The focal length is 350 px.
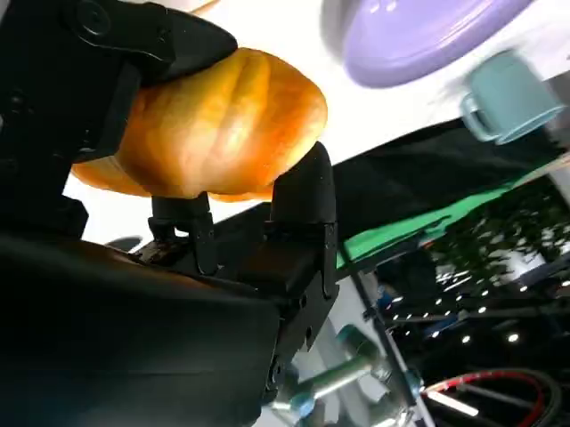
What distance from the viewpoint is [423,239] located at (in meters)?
1.482

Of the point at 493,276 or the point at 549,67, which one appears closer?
the point at 549,67

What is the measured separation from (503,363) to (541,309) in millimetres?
925

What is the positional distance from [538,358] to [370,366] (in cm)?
457.3

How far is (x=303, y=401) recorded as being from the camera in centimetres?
108.5

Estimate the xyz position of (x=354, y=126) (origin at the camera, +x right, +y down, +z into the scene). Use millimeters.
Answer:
(89, -116, 447)

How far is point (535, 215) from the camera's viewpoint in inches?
142.79

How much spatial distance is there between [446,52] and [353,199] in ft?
1.919

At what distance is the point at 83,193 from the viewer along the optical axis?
0.323m

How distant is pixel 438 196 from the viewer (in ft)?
3.051

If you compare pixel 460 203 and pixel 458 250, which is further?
pixel 458 250

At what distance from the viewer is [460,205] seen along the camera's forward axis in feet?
3.303

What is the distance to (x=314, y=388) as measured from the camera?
1117 mm

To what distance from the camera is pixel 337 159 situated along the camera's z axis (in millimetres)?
541

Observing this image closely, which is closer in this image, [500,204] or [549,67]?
[549,67]

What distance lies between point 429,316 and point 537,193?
2702mm

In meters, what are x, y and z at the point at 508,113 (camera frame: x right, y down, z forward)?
(0.271, -0.126, 0.420)

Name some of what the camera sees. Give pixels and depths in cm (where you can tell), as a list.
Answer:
- plate (419, 36): 30.6 cm
- roll (218, 124)
